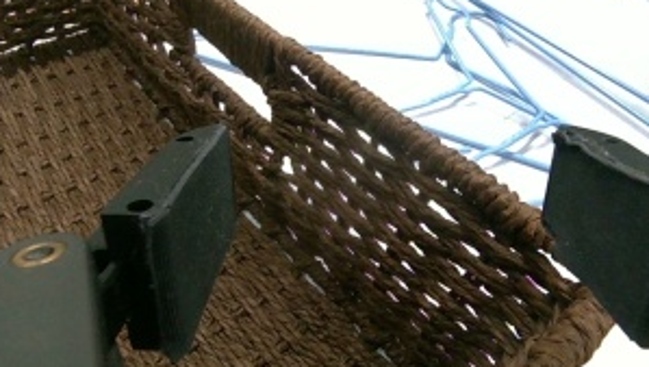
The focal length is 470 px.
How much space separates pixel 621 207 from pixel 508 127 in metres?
0.282

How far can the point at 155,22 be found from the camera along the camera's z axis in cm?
28.1

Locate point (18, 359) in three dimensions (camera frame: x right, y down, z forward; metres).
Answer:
(-0.035, 0.020, 0.056)

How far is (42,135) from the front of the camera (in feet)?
0.988

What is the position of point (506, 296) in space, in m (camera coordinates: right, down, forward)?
(0.057, 0.035, 0.142)

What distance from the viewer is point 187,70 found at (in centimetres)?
26.9

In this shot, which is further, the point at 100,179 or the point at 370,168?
the point at 100,179

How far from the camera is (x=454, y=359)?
6.91 inches

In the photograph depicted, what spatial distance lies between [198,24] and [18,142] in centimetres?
14.4

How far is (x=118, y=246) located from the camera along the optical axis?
78mm

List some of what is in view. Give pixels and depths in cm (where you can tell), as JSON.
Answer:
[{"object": "hangers", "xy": [508, 79]}, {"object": "woven basket wall", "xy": [378, 198], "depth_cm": 17.5}]

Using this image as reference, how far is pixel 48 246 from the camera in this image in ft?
0.249

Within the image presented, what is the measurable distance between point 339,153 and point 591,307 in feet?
0.354

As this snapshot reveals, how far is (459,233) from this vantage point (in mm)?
149

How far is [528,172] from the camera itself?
312 millimetres

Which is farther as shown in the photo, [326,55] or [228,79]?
[326,55]

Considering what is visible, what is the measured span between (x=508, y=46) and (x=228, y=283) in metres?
0.338

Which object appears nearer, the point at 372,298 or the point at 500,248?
the point at 500,248
